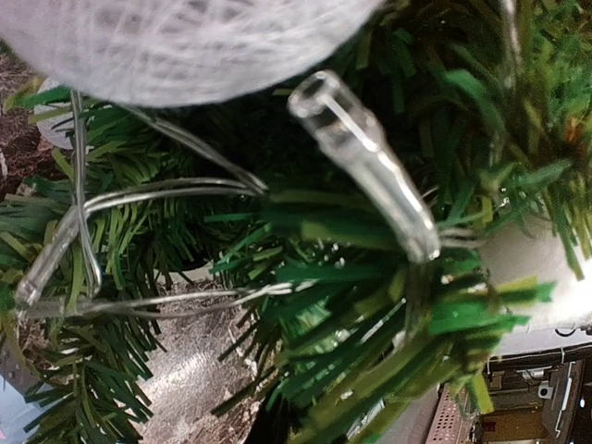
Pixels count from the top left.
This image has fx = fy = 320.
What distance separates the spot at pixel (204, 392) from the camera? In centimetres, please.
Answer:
Approx. 22.5 centimetres.
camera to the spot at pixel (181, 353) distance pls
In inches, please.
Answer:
Approx. 8.6 inches.
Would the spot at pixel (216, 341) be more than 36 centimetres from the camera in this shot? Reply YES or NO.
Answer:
NO.
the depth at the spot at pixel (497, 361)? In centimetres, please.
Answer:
Approx. 63.7 centimetres.
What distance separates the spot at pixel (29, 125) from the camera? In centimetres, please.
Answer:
Approx. 15.3 centimetres.
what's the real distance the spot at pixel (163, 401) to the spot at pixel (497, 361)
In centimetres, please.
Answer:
Approx. 79.9 centimetres.
